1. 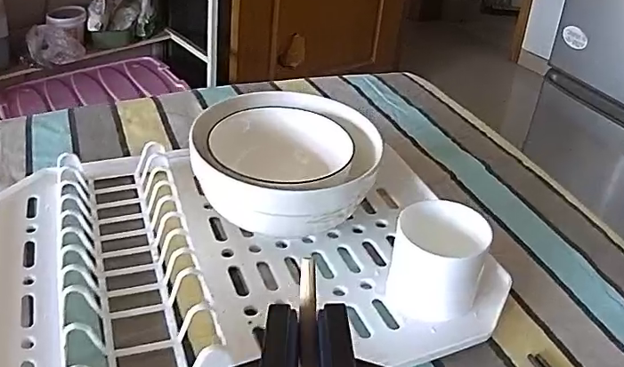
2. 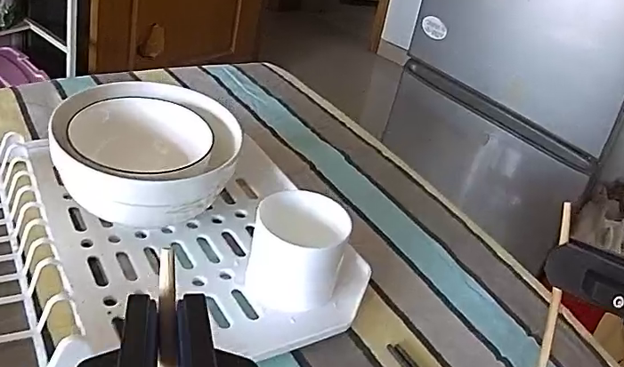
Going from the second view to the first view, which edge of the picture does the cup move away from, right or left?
Left.
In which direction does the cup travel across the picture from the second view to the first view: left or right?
Right.
